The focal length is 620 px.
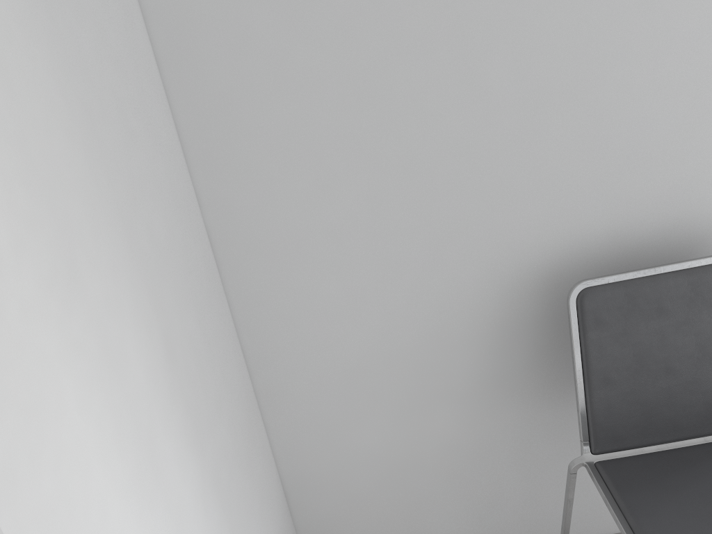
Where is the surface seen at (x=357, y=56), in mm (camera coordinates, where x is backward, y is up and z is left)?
(-1165, 393, -2)

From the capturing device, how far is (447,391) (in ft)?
4.73

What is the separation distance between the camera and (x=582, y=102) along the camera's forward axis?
3.97 ft

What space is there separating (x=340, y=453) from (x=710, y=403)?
32.2 inches

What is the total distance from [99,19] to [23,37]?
26 centimetres

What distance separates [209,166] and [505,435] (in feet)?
3.06

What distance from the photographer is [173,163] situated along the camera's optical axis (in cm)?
114

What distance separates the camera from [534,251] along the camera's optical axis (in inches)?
52.1

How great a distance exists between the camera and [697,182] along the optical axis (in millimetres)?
1279

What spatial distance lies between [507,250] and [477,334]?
0.21 meters

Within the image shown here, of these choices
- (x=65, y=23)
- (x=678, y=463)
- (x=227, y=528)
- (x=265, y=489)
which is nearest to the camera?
(x=65, y=23)

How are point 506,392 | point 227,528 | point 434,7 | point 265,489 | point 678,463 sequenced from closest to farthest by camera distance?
1. point 227,528
2. point 434,7
3. point 678,463
4. point 265,489
5. point 506,392

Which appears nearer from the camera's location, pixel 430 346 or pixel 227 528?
pixel 227 528

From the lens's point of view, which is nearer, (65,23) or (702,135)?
(65,23)

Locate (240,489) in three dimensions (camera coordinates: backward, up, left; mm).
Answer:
(-1175, -427, 219)

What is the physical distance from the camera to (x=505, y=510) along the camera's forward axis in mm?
1579

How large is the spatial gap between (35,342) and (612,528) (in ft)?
5.06

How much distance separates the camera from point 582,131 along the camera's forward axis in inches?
48.5

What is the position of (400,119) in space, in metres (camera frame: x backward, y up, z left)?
(-1.21, 0.29, -0.09)

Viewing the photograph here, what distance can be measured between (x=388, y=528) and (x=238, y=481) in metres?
0.58

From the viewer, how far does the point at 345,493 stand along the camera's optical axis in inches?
60.7

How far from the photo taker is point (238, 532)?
3.63 ft

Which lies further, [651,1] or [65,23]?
[651,1]
